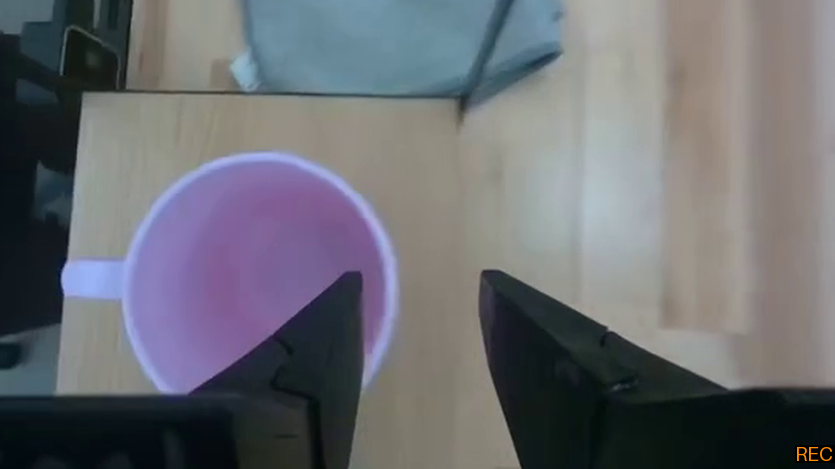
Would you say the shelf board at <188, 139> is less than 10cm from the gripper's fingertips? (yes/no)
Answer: No
